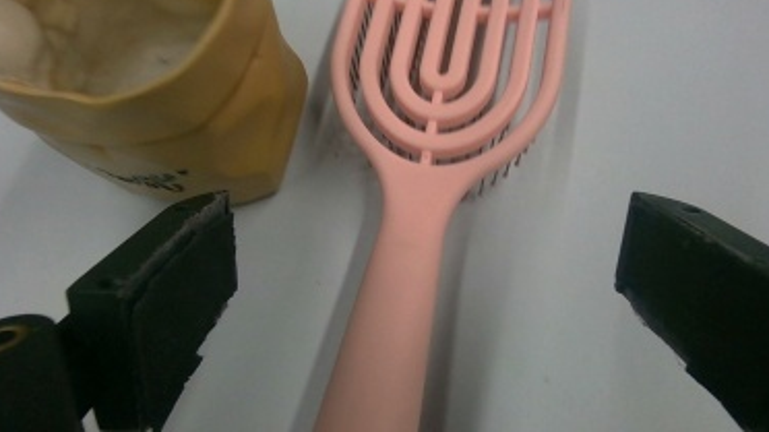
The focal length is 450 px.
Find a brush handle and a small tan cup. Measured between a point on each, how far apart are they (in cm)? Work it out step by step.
Brush handle: pixel (373, 402), depth ≈ 11.2 cm
Small tan cup: pixel (187, 137), depth ≈ 11.5 cm
Difference in the image plane ≈ 8.2 cm
Depth difference = 11.5 - 11.2 = 0.3 cm
Straight-line distance = √(difference in the image plane² + depth difference²) = √(8.2² + 0.3²) = 8.2 cm
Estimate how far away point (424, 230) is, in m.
0.133
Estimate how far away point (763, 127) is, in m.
0.164
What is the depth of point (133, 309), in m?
0.064
